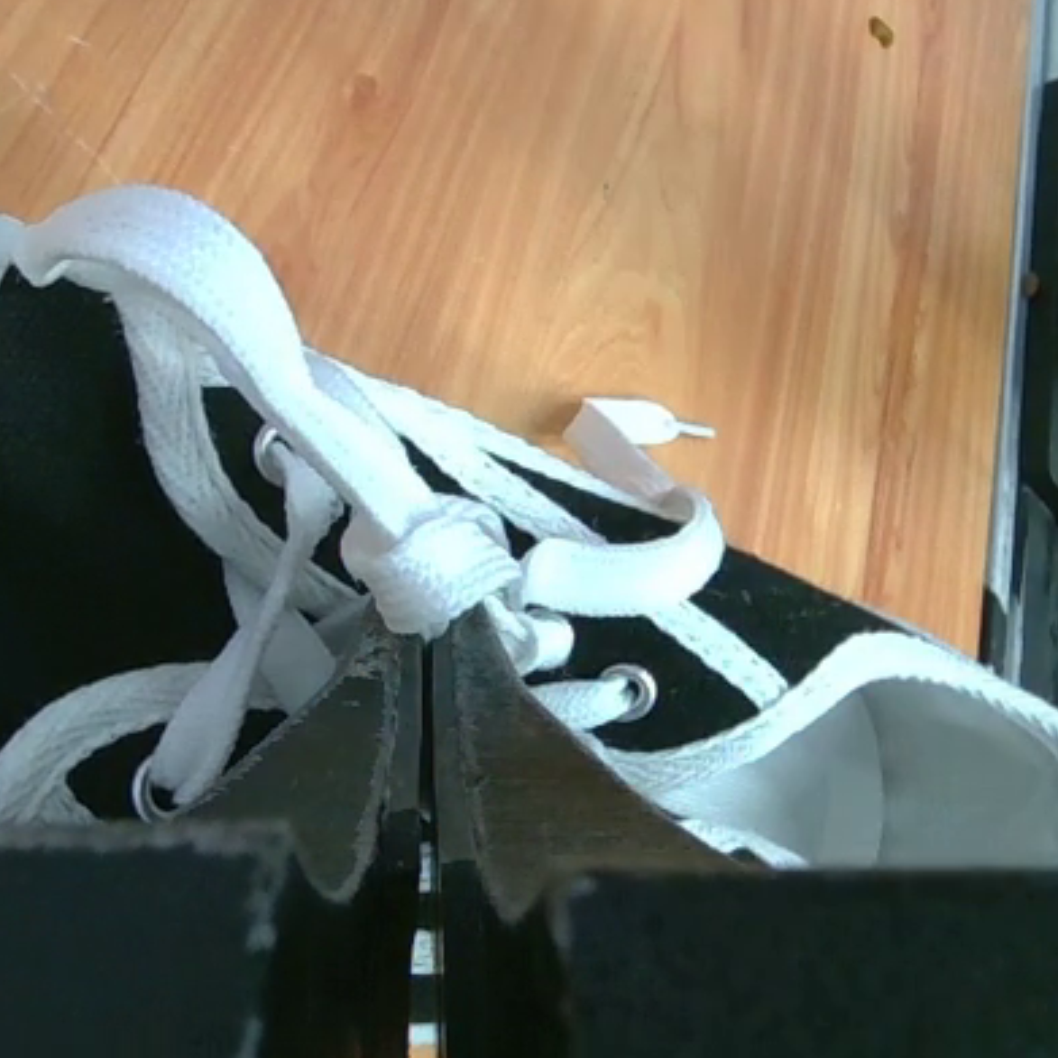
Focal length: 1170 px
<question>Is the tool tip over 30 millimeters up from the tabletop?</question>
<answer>yes</answer>
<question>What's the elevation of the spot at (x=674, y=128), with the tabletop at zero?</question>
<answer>Its height is 0 millimeters.</answer>
